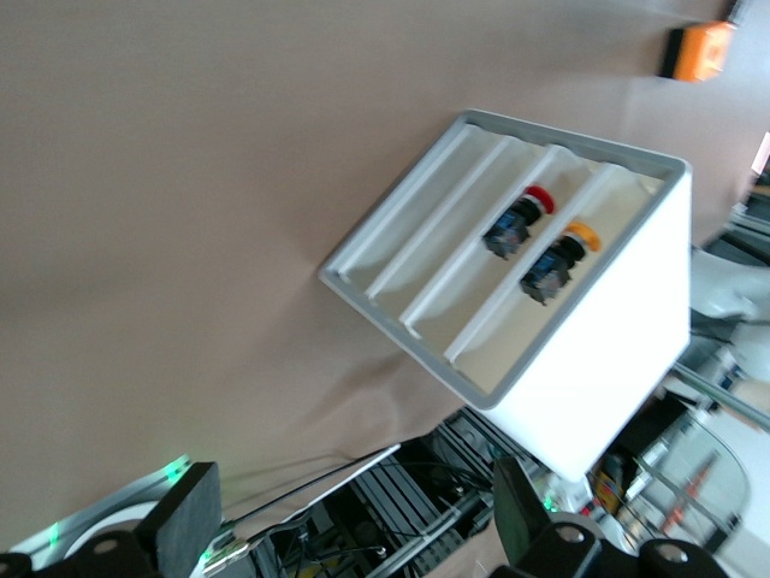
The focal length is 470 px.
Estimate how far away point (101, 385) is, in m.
0.48
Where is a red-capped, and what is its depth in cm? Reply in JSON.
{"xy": [538, 194], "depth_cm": 47.4}
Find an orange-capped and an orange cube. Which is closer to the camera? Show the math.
Orange-capped: at (581, 233), depth ≈ 43.2 cm
Orange cube: at (702, 49), depth ≈ 73.0 cm
Comparison: 43.2 < 73.0
Closer to the camera: orange-capped
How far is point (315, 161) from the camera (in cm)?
50.6
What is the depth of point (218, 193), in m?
0.46
